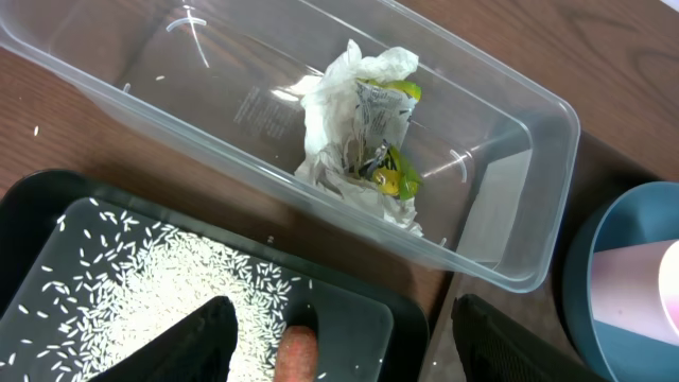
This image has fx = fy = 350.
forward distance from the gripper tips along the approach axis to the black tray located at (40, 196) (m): 0.12
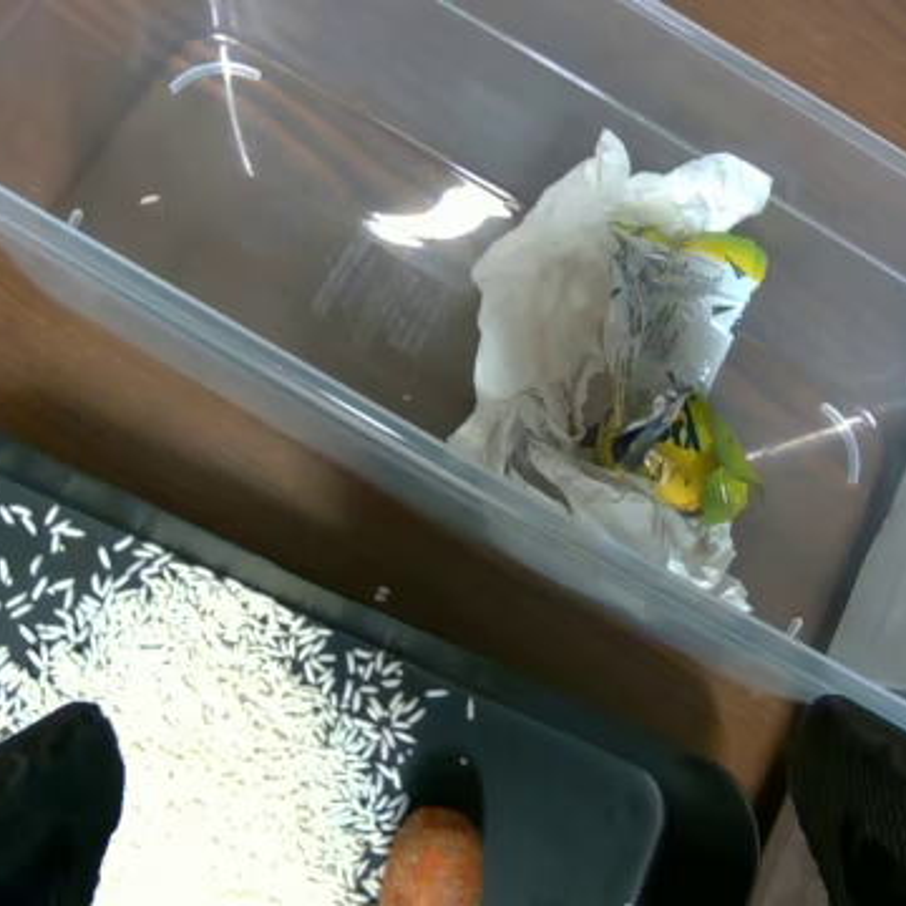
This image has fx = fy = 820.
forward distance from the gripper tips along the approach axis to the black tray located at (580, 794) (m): 0.11
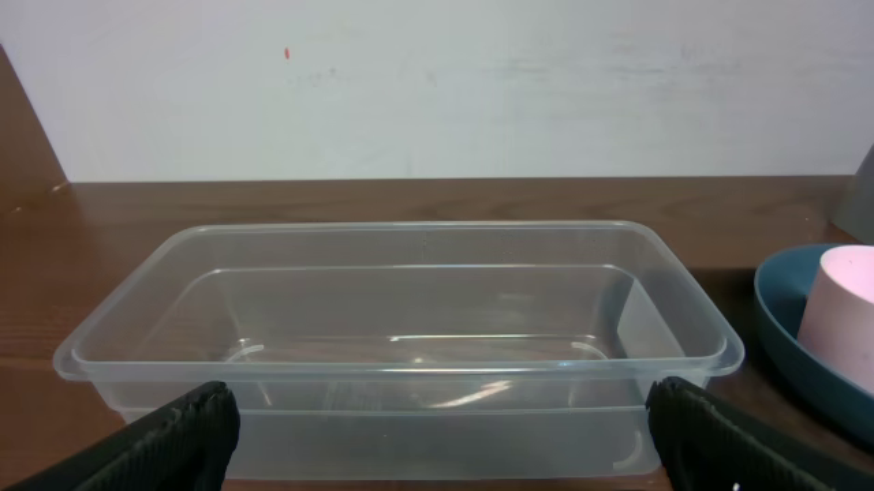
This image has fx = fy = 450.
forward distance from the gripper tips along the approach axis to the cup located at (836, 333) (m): 0.14
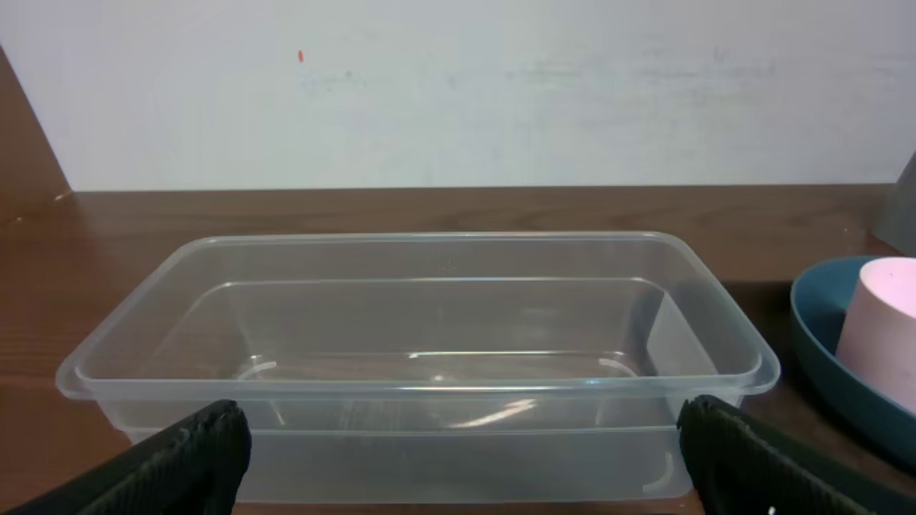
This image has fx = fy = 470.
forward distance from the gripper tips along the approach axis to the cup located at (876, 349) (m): 0.14
